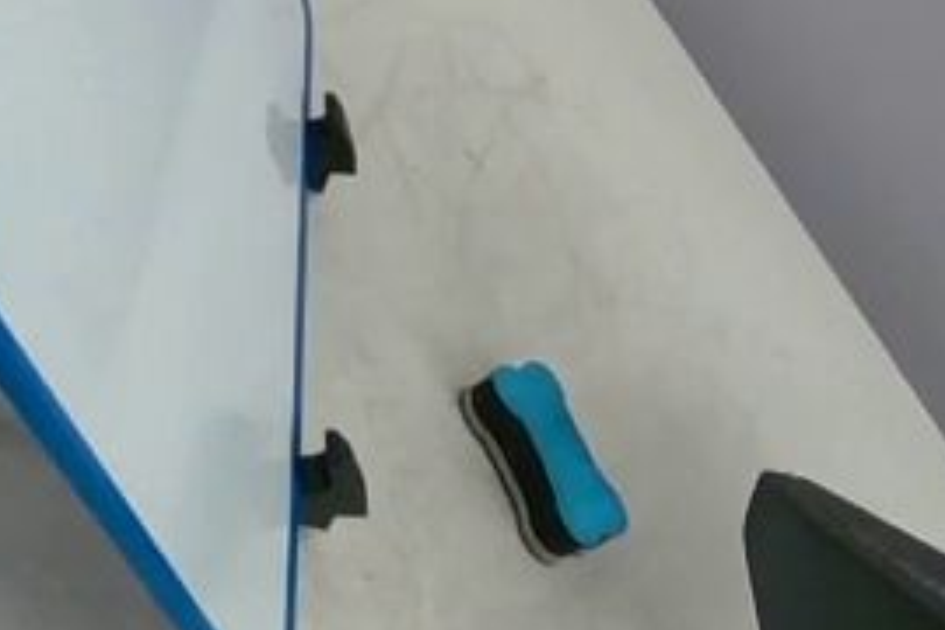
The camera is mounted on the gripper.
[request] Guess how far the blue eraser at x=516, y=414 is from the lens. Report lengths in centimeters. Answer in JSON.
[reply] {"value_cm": 48.8}
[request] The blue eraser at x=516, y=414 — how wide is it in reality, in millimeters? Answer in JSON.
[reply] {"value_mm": 33}
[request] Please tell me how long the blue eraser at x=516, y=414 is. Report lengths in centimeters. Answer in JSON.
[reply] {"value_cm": 7.1}
